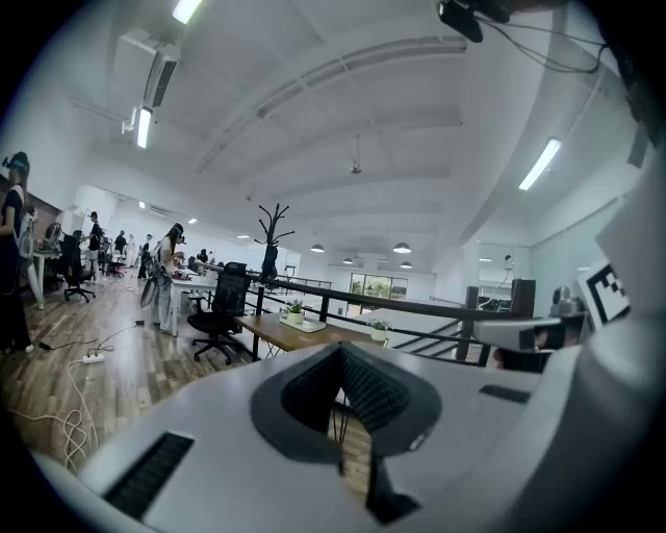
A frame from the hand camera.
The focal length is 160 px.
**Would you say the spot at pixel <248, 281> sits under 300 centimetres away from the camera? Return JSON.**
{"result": true}

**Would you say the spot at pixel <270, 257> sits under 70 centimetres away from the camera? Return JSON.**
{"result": false}

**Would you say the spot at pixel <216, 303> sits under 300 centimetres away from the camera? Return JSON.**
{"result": true}

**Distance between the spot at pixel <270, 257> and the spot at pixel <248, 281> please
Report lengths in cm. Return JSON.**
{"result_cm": 89.0}

